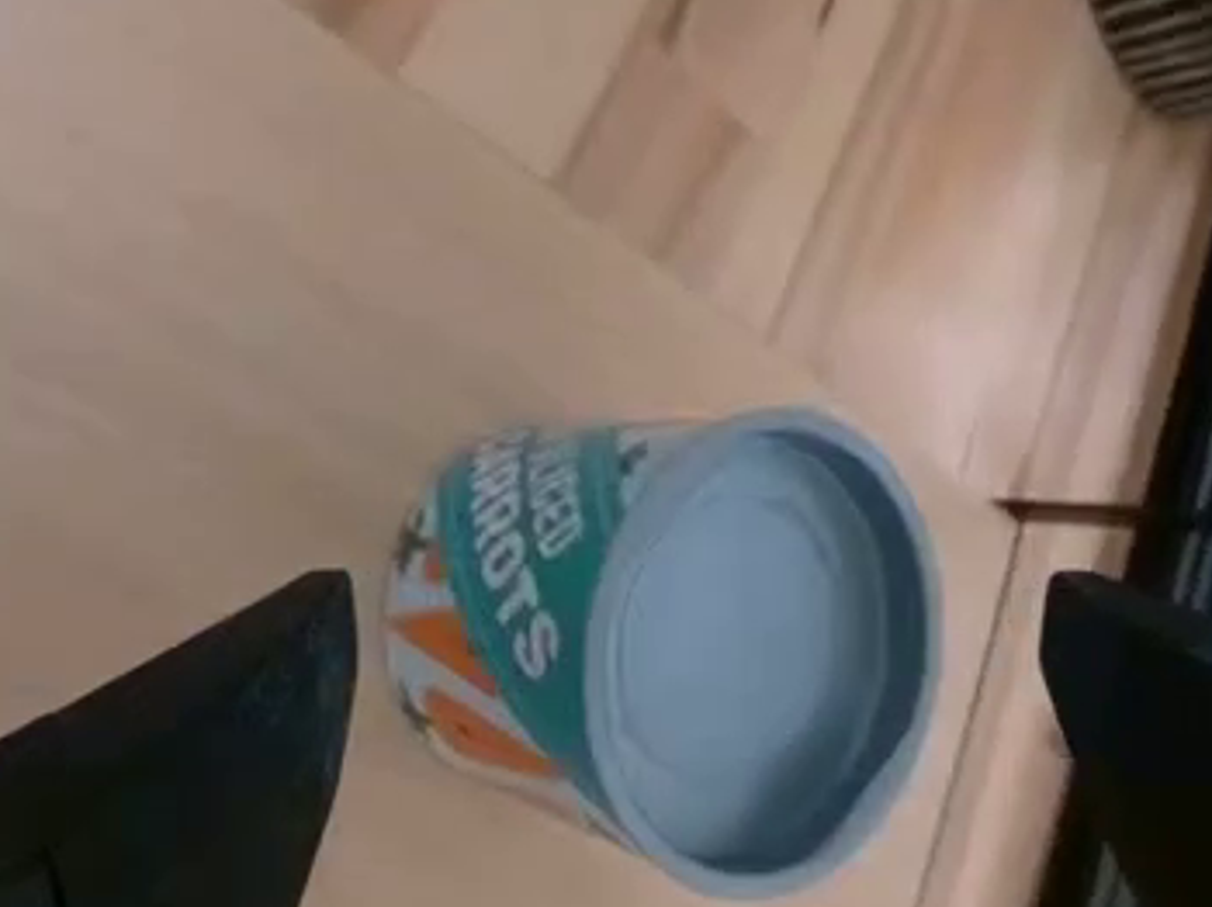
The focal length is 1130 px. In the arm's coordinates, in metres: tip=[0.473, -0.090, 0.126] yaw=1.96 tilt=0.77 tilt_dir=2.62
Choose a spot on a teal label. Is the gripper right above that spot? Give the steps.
Teal label: pixel (524, 593)
Going straight down, the gripper lands at: (357, 571)
Gap right in the image ≈ 0.005 m
Gap up in the image ≈ -0.001 m
Image right, in the arm's axes = (cos(yaw), sin(yaw)) = (cos(1.96), sin(1.96)) = (-0.379, 0.925)
Image up, in the arm's axes = (-sin(yaw), cos(yaw)) = (-0.925, -0.379)
Move = gap right × image right + gap up × image up = 0.005 × (-0.379, 0.925) + (-0.001) × (-0.925, -0.379) = (-0.001, 0.005) m
New position = tip + move = (0.473, -0.090) + (-0.001, 0.005) = (0.472, -0.085) m
Distance to move = √((-0.001)² + 0.005²) = 0.005 m
Lined up (within 0.02 m)? 0.005 < 0.02, so yes
